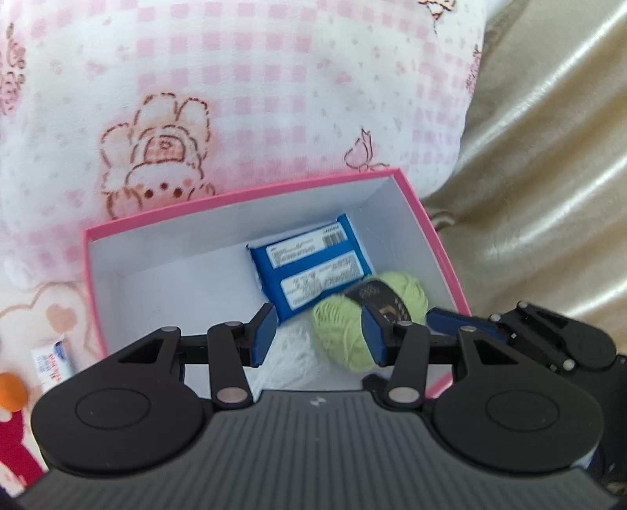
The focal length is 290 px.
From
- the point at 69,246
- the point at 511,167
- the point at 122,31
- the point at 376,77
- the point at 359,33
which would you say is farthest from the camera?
the point at 511,167

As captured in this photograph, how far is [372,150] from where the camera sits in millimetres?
313

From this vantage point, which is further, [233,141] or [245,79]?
[233,141]

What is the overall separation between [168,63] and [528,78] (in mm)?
604

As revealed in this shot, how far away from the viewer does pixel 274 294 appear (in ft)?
0.92

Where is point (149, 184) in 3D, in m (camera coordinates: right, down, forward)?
(-0.135, -0.046, 0.206)

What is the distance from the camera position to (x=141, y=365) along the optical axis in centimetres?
6.6

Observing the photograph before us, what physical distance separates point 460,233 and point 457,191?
0.11 meters

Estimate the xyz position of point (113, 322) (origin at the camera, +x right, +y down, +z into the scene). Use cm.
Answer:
(-14.6, 5.8, 16.9)

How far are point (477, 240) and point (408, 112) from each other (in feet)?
1.30

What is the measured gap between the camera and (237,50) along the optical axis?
19.2cm

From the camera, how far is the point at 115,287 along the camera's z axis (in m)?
0.20

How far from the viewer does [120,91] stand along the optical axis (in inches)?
6.33

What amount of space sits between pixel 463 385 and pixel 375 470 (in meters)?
0.03

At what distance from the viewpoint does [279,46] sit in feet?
0.67

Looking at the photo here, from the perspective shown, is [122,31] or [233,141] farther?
[233,141]

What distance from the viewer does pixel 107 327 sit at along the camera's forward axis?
0.15m

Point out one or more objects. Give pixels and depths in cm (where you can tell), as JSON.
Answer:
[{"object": "pink checked pillow", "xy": [274, 79], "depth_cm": 22.3}, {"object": "white printed packet", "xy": [53, 359]}]
